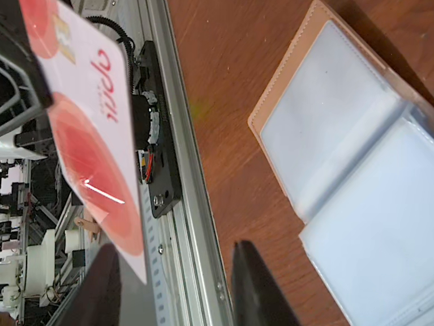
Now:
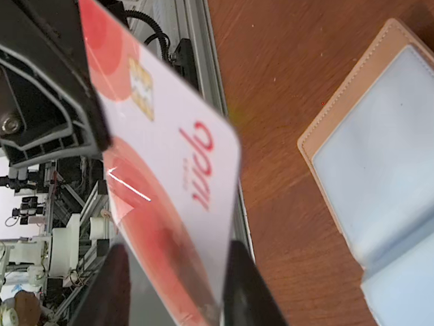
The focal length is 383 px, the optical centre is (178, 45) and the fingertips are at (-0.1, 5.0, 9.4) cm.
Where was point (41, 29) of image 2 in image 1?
out of view
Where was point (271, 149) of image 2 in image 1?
[228, 133]
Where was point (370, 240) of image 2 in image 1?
[309, 196]
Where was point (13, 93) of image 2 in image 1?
out of view
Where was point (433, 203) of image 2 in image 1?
[353, 153]
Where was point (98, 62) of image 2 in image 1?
[34, 29]
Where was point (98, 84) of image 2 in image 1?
[36, 49]
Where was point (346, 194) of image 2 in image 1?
[287, 158]
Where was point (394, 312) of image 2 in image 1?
[327, 254]
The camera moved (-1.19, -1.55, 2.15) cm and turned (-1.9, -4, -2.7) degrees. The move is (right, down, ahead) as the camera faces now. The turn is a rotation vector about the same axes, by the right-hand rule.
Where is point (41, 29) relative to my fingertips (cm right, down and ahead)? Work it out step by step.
Same point in image 1: out of view, so can't triangulate
Depth by eye: about 15.2 cm
Right of the camera = (x - centre x) * depth / focal length = (41 - 178) * 15.2 / 383 = -5.4 cm
Down from the camera = (y - centre y) * depth / focal length = (29 - 45) * 15.2 / 383 = -0.6 cm
Offset = (right, down, depth) - fingertips = (-5.4, -0.6, 15.2) - (-0.1, 5.0, 9.4) = (-5.3, -5.6, 5.8) cm
If I closed now, would that point be between the fingertips? no
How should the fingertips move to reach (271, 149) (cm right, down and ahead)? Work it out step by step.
Same point in image 1: (228, 133)
Lens distortion: small
Corrected for the turn = (228, 133) rotated by (1.9, 4, 2.7) degrees = (251, 124)
Disparity in y = 124 - 149 = -25 px
Pixels from centre = 124 - 45 = 79 px
Depth = (focal length * move down - pixels from centre * move ahead) / disparity = (383 * (-1.55) - 79 * 2.15) / (-25) = (-593.65 - 169.85) / (-25) = -763.5 / (-25) = 30.5 cm
Right of the camera: about 7.5 cm
Down from the camera: about 7.9 cm
Offset = (right, down, depth) - fingertips = (7.5, 7.9, 30.5) - (-0.1, 5.0, 9.4) = (7.6, 2.9, 21.1) cm
If I closed now, would that point be between the fingertips? no
